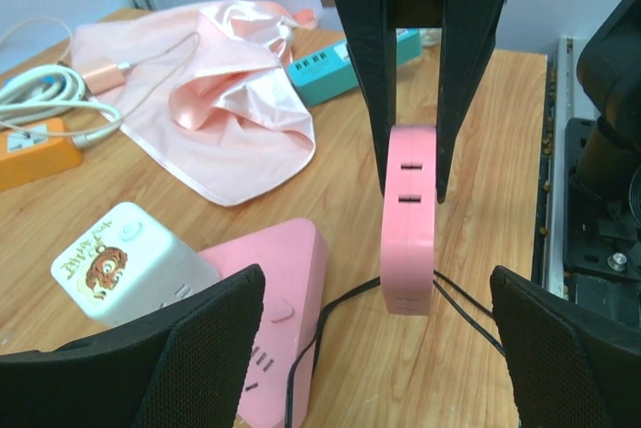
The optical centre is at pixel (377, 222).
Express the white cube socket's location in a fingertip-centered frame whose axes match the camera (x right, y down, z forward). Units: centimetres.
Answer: [-12.9, 0.6, 5.4]
